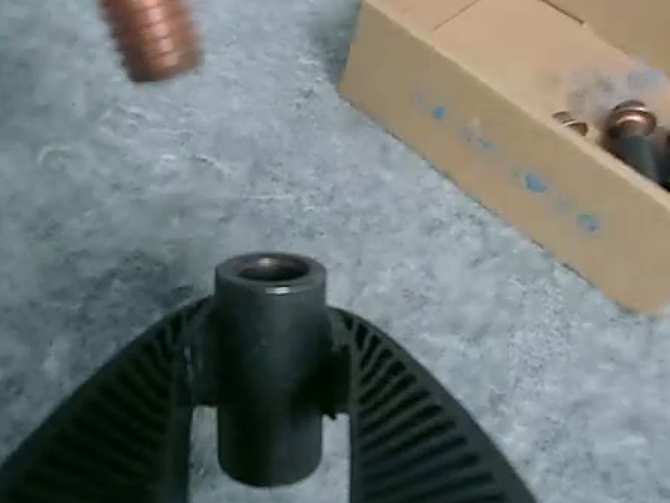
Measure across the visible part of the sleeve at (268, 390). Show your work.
True size: about 4.0 cm
Endpoints: (253, 253), (279, 485)
Size in the image = sqrt((279 - 253)^2 + (485 - 253)^2) = 233 px
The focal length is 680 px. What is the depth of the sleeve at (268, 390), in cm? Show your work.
Distance from the camera = focal length * true size / size in the image = 680 * 4.0 / 233 = 11.7 cm
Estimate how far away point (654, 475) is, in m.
0.211
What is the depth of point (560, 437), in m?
0.213
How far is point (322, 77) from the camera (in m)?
0.299
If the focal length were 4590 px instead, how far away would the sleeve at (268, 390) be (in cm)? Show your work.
Distance from the camera = focal length * true size / size in the image = 4590 * 4.0 / 233 = 78.8 cm
